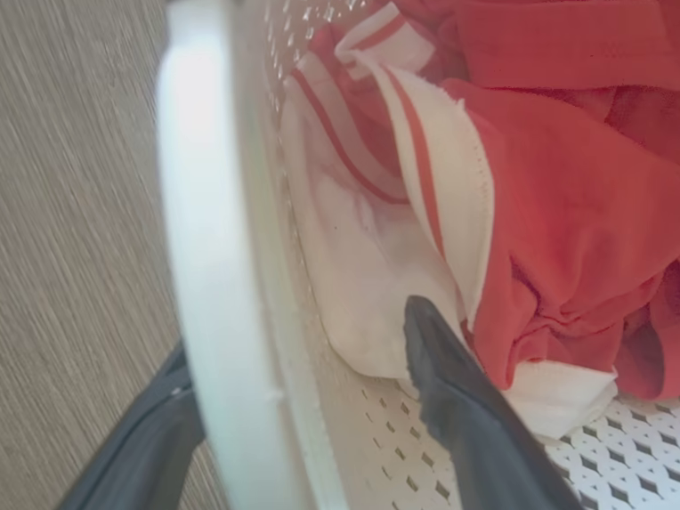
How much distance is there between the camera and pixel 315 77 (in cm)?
13.9

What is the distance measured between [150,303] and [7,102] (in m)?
0.116

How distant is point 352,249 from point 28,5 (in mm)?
184

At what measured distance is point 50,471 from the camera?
24.1 cm

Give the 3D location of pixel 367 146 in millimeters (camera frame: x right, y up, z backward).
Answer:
(9, 36, -143)

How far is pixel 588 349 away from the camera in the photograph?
0.175 meters

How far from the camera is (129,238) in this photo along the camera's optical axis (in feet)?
0.721

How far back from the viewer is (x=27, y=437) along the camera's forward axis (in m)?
0.233

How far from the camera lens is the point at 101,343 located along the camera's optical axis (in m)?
0.230

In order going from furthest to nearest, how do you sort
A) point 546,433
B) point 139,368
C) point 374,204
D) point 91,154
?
point 139,368 → point 91,154 → point 546,433 → point 374,204

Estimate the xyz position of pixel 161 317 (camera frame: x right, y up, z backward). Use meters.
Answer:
(-0.097, -0.034, -0.233)

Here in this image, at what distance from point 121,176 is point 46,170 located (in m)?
0.034

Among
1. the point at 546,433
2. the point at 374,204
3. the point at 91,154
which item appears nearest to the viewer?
the point at 374,204

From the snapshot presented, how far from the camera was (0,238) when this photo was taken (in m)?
0.207

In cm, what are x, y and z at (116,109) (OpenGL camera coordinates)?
(-10.7, 6.9, -20.4)

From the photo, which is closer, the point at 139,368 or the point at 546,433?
the point at 546,433

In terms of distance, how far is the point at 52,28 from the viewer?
0.191 m

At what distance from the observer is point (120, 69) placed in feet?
0.655

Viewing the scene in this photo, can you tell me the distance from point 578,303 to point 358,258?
0.080 metres

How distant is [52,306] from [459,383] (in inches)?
8.71

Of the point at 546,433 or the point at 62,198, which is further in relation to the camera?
the point at 62,198

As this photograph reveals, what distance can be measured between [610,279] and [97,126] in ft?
0.747

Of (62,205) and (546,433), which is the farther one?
(62,205)
